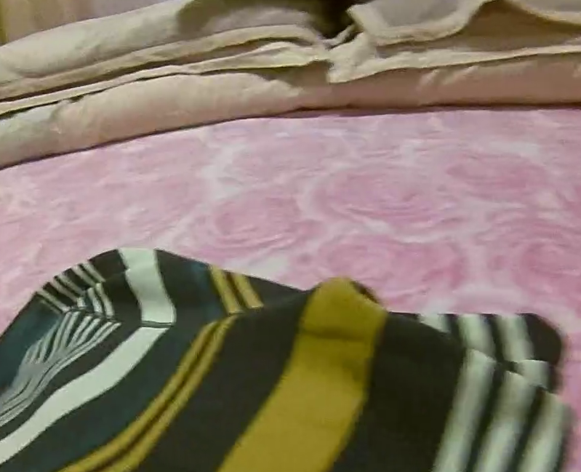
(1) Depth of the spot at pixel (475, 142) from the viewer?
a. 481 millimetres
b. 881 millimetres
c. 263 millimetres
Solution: a.
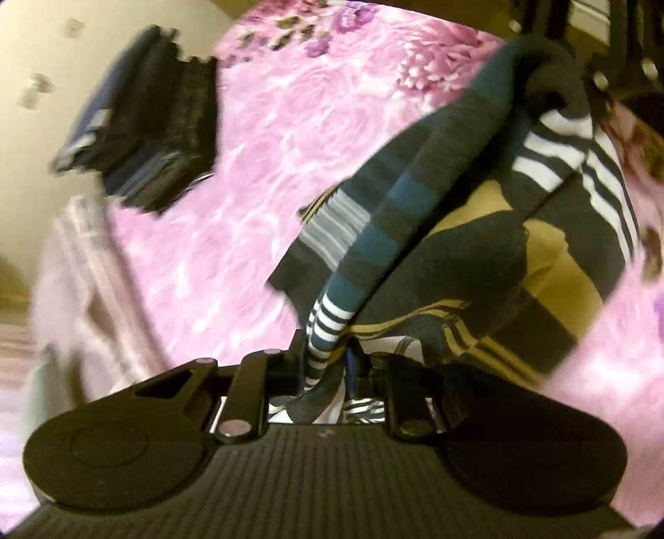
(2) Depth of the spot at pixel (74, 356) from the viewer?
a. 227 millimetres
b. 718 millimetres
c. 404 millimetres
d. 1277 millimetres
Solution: c.
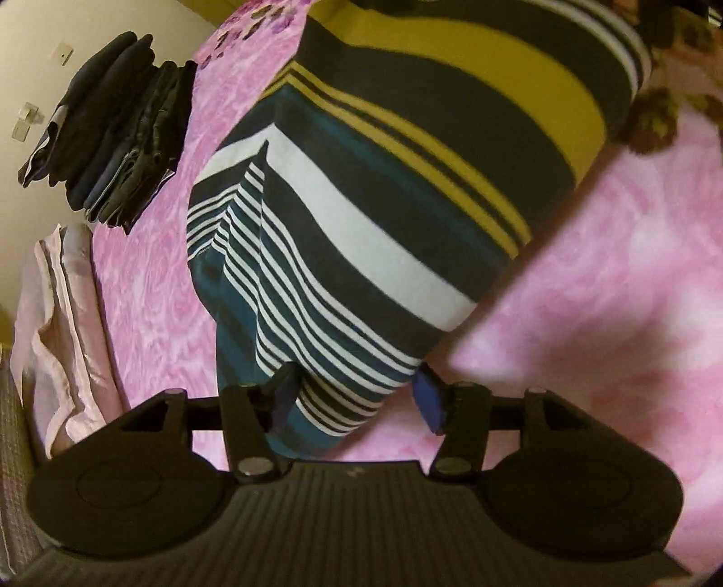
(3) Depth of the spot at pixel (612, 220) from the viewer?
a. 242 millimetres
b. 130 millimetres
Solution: b.
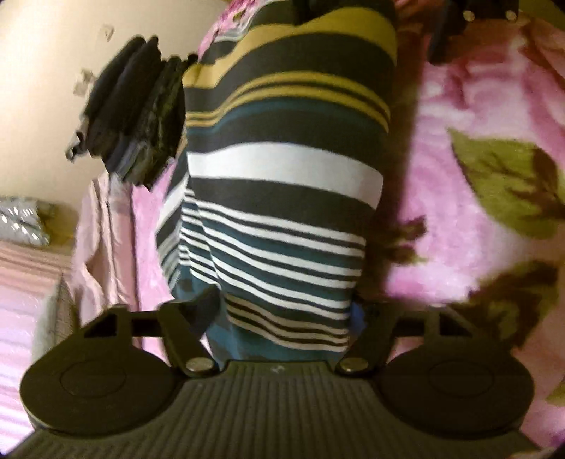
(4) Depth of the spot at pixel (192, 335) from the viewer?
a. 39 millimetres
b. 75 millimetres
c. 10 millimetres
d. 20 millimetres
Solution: b.
